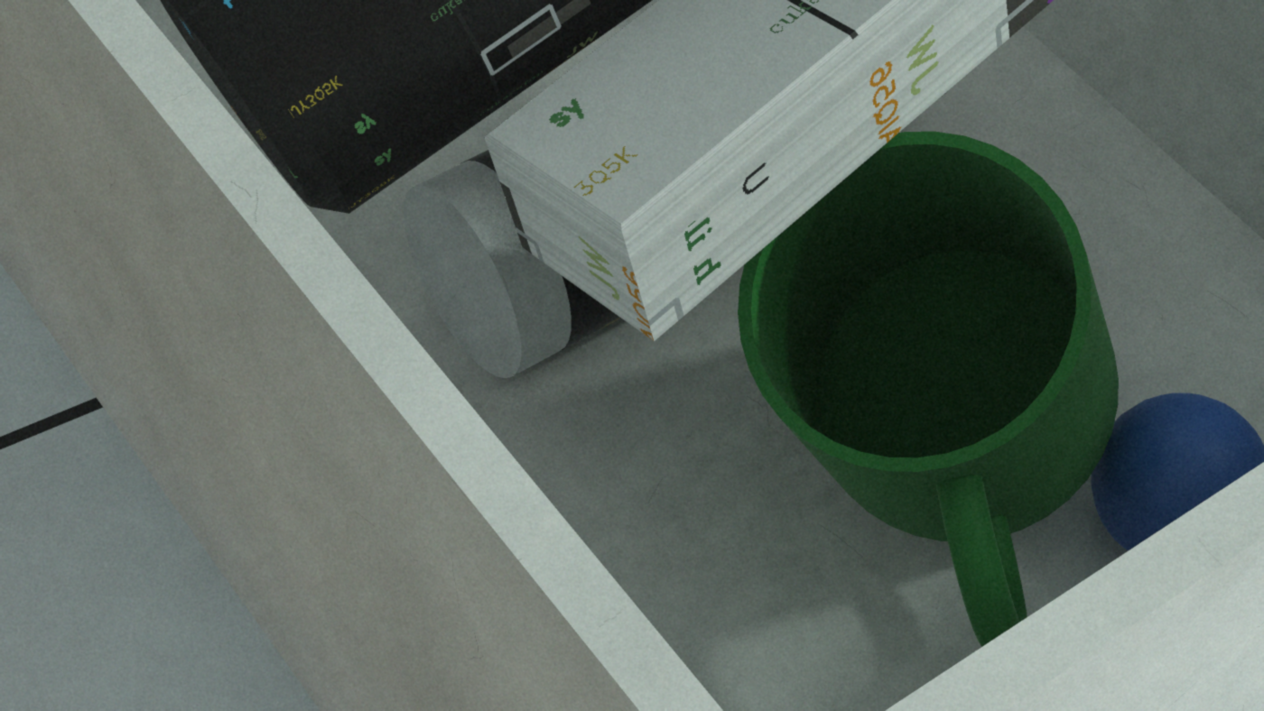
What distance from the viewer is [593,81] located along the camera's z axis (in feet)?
1.570

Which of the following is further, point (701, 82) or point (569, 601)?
point (701, 82)

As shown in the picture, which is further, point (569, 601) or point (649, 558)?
point (649, 558)

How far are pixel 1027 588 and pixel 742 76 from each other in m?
0.164

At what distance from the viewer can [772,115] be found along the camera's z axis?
1.530 feet

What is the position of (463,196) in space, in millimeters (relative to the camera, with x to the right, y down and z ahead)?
(-41, -39, 561)

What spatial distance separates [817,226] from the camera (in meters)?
0.524

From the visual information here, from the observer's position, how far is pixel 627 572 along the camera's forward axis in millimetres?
560

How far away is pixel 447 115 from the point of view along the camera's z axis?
48.5 centimetres

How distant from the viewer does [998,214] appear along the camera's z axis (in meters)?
0.535

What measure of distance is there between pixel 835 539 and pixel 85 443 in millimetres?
190

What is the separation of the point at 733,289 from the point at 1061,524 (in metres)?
0.108

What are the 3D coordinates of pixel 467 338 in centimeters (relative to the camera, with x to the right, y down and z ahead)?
(-4.3, -0.4, 59.3)

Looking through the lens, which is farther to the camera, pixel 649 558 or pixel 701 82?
pixel 649 558

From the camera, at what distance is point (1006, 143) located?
65.3 centimetres

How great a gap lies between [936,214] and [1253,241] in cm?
13.4

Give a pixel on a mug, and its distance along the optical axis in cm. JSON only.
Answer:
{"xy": [939, 351], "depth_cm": 56.7}

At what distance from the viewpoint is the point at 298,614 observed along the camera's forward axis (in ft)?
1.674
